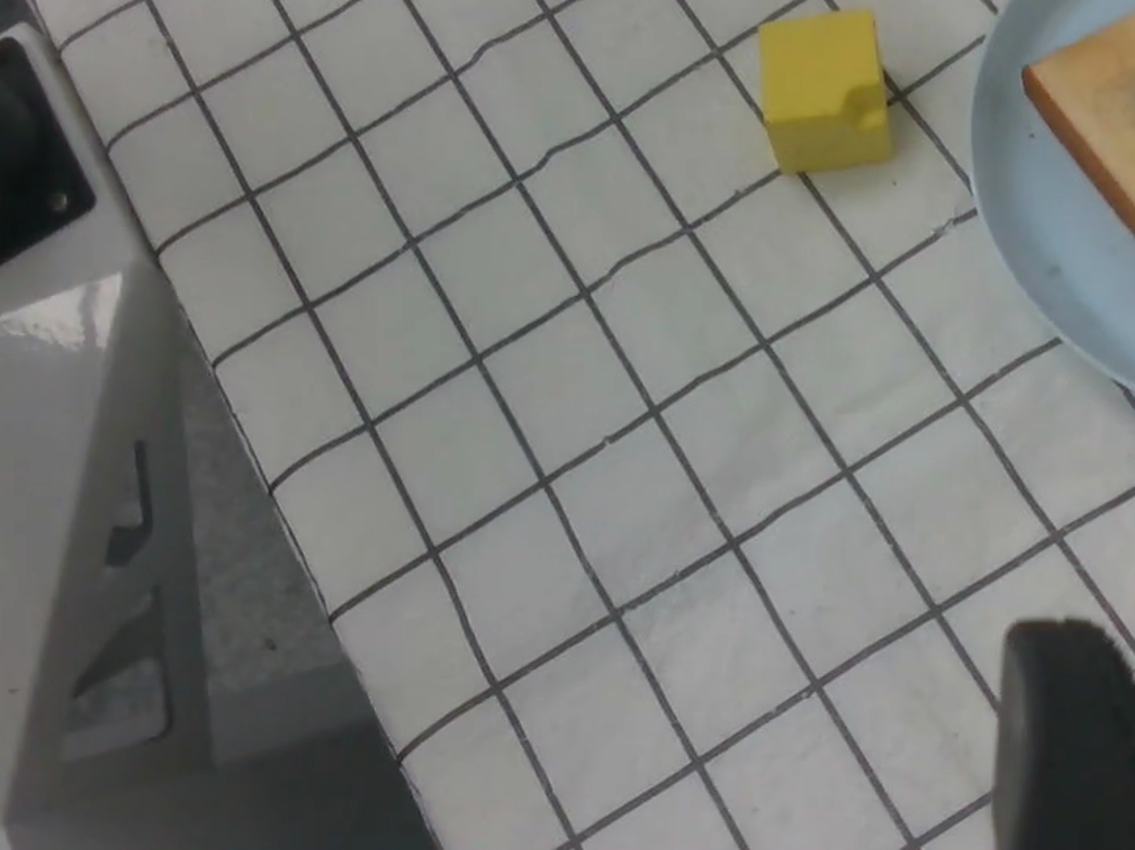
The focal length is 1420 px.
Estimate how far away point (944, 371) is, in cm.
41.8
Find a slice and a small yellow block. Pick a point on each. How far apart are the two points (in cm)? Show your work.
Slice: pixel (1126, 90), depth ≈ 41.7 cm
Small yellow block: pixel (821, 50), depth ≈ 42.3 cm
Difference across the image ≈ 9.0 cm
Depth difference = 42.3 − 41.7 = 0.6 cm
Total distance = √(difference across the image² + depth difference²) = √(9.0² + 0.6²) = 9.0 cm
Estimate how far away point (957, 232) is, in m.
0.431
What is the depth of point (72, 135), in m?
0.498
